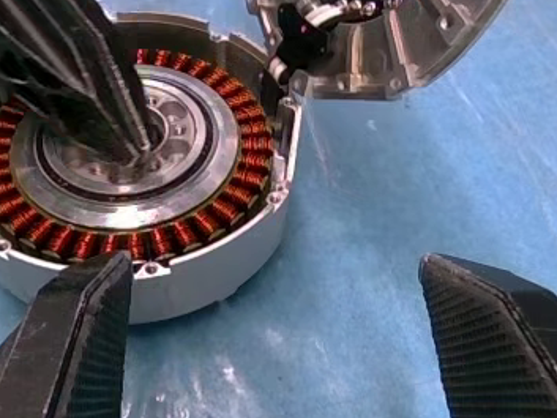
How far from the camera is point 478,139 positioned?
21.4cm

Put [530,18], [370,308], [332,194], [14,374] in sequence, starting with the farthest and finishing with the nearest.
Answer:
[530,18]
[332,194]
[370,308]
[14,374]

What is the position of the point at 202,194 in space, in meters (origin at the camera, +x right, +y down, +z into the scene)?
(-0.019, -0.003, 0.153)

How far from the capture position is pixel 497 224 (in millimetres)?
191

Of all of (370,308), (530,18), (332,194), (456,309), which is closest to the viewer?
(456,309)

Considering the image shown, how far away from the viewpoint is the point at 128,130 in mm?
145

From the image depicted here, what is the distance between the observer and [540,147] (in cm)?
21.4

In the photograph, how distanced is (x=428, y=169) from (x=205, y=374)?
0.319 feet

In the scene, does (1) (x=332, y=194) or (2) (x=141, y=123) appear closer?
(2) (x=141, y=123)

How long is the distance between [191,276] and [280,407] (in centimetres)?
3.9

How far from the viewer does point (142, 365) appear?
0.153m

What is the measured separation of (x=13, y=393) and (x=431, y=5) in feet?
0.364

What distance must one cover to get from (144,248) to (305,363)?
50 mm

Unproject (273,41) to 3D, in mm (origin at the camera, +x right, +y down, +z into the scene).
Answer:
(-2, -46, 174)

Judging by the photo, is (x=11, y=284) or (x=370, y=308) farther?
(x=370, y=308)

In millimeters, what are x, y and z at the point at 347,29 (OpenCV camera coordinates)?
(16, -43, 154)

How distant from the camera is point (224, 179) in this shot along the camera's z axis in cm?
15.7

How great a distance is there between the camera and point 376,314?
0.168 meters

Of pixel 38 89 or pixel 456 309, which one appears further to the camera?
pixel 38 89

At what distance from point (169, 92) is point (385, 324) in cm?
8.5

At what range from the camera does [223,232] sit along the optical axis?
0.491 feet

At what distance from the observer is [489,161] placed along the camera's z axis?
208mm

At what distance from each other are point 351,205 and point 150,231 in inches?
2.70
